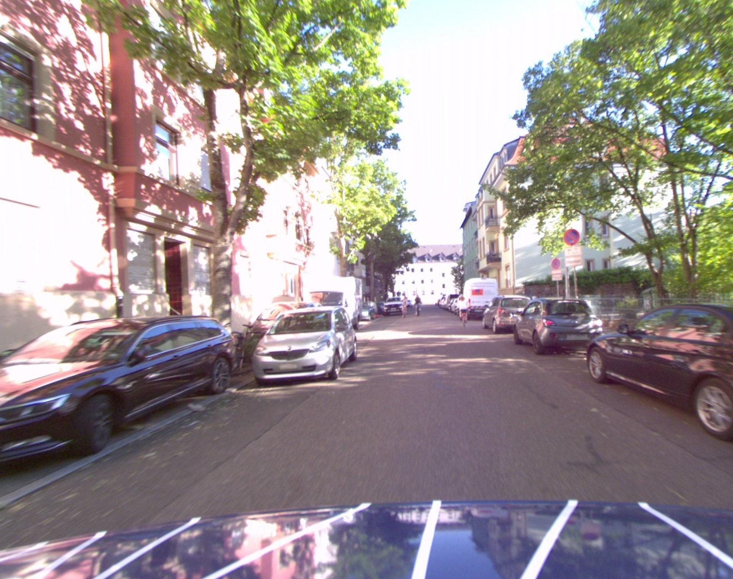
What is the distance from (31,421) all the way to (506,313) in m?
13.6

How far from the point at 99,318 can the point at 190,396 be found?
17.0ft

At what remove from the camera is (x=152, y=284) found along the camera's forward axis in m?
13.0

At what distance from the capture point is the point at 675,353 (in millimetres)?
4246

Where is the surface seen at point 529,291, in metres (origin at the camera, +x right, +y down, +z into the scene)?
(11.68, 0.14, 26.73)

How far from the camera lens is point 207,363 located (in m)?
7.58

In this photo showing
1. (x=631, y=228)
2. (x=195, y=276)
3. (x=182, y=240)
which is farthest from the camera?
(x=631, y=228)

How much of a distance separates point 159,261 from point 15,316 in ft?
14.9

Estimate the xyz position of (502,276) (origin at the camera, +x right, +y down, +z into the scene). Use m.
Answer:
(12.73, -1.23, 35.33)

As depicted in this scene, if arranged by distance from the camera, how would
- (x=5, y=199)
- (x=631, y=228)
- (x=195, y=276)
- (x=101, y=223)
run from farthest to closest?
(x=631, y=228) → (x=195, y=276) → (x=101, y=223) → (x=5, y=199)

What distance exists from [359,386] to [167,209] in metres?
8.29

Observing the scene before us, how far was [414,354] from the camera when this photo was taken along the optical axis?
11.6 m

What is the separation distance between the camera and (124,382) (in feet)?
18.7

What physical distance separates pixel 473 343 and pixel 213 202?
8777 millimetres

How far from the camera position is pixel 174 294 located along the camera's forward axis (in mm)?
14514

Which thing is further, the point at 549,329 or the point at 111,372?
the point at 549,329

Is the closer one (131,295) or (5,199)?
(5,199)

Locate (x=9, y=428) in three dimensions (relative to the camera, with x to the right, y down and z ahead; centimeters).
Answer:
(-327, 132, 445)

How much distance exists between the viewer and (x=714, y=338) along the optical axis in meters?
3.63

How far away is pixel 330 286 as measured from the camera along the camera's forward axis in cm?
2017

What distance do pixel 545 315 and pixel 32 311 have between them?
1085cm

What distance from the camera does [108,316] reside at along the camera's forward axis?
11.0 metres

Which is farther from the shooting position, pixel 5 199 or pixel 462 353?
pixel 462 353
